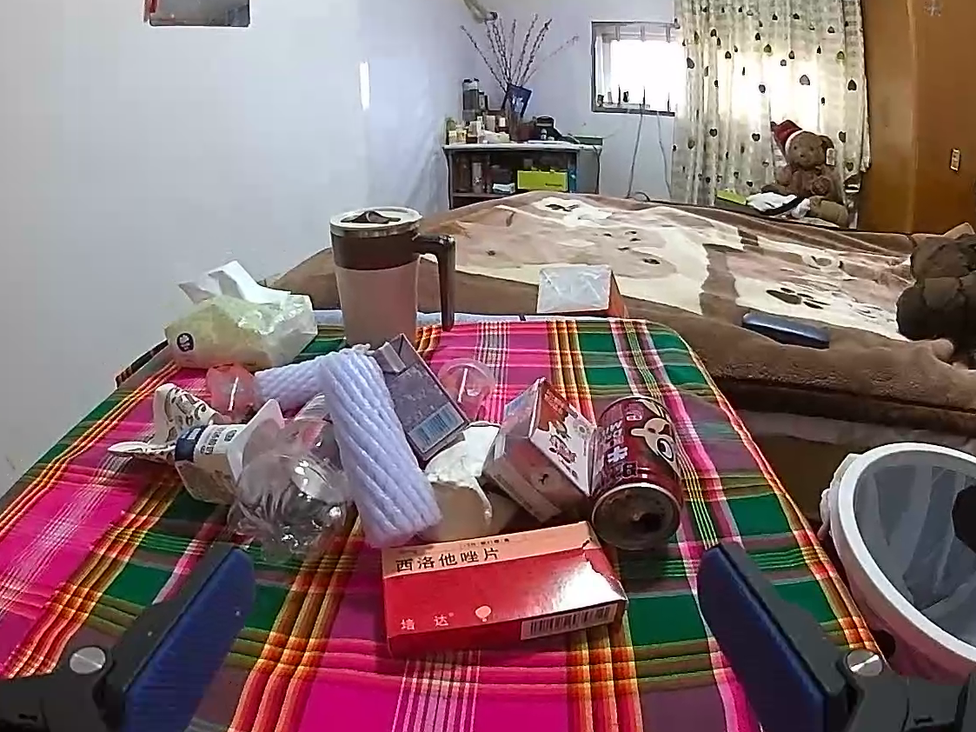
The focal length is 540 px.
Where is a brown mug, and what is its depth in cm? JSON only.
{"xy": [377, 242], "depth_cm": 45.6}
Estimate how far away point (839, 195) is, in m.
2.008
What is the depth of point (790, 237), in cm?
142.7
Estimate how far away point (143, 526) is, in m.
0.287
